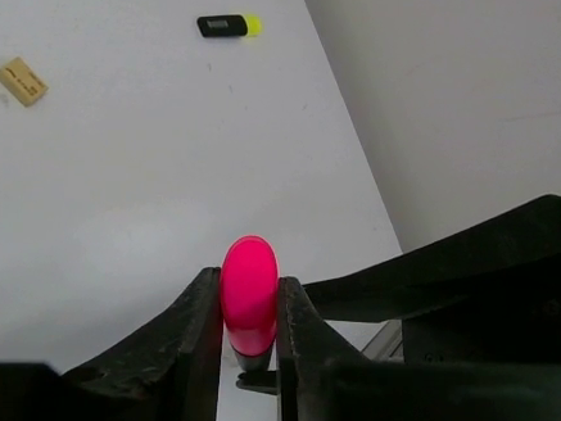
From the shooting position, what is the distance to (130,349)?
8.5 cm

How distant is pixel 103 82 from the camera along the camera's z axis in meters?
0.464

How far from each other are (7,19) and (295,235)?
373 millimetres

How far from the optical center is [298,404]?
42 mm

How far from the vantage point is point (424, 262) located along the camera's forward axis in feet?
0.590

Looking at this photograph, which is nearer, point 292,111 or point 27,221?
point 27,221

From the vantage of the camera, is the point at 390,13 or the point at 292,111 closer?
the point at 292,111

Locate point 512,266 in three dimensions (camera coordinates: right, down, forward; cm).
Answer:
(7.4, 1.8, 16.1)

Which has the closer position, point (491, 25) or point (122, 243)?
point (122, 243)

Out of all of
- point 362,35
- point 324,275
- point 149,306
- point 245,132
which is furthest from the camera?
point 362,35

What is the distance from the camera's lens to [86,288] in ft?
1.291

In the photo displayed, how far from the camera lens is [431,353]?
0.681 feet

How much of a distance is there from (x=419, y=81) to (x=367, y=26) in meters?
0.125

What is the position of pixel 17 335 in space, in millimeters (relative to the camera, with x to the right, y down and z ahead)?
(-184, 87, 343)

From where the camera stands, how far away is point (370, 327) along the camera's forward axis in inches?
27.08

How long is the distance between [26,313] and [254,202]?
28.7cm

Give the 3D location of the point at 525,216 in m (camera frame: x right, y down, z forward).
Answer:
(0.079, 0.002, 0.163)

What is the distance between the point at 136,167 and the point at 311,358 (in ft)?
1.355

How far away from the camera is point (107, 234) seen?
42.1cm

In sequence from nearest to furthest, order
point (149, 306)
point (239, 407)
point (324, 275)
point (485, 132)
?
1. point (149, 306)
2. point (239, 407)
3. point (324, 275)
4. point (485, 132)

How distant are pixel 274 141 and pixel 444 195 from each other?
338 mm

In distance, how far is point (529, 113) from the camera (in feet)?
2.378

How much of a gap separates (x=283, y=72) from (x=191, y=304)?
2.076 ft
